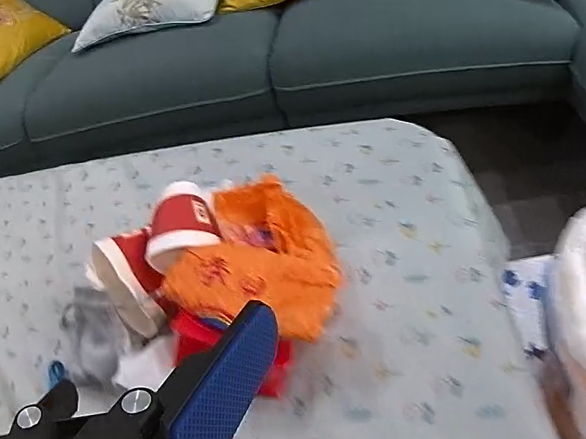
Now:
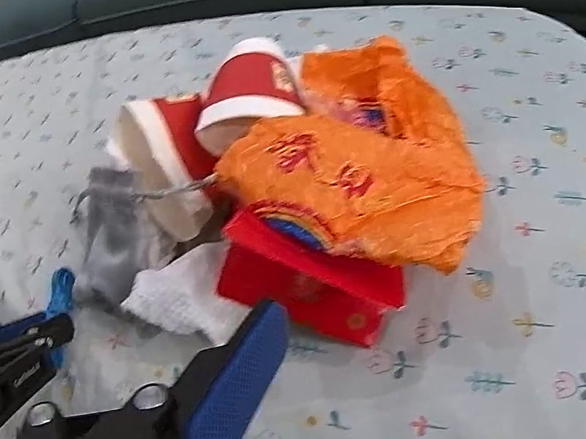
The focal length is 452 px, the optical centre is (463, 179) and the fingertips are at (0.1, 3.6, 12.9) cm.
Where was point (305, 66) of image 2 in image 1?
[216, 201]
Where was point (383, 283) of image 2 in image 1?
[279, 352]
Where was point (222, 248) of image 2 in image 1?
[174, 338]
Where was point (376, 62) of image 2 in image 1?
[263, 195]
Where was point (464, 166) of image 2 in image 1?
[326, 269]
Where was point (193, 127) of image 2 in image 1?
[143, 255]
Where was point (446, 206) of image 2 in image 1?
[312, 299]
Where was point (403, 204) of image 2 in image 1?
[284, 300]
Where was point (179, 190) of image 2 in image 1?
[139, 301]
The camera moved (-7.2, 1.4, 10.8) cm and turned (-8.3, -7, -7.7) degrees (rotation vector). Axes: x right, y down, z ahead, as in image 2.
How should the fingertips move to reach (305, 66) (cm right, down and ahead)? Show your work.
Match in image 1: (216, 201)
Lens distortion: too large to triangulate
Depth by eye ≈ 28.5 cm
Right of the camera ≈ -10.6 cm
Down from the camera ≈ -7.6 cm
From the fingertips = (right, down, depth) − fingertips = (-10.6, -7.6, 28.5) − (0.1, 3.6, 12.9) = (-10.7, -11.2, 15.6) cm
Would closing now pinch that exact spot? no
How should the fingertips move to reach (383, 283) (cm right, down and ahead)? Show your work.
Match in image 1: (279, 352)
Lens distortion: too large to triangulate
Depth by eye ≈ 20.8 cm
Right of the camera ≈ -3.8 cm
Down from the camera ≈ 4.9 cm
From the fingertips = (right, down, depth) − fingertips = (-3.8, 4.9, 20.8) − (0.1, 3.6, 12.9) = (-3.9, 1.3, 7.9) cm
Would closing now pinch that exact spot? no
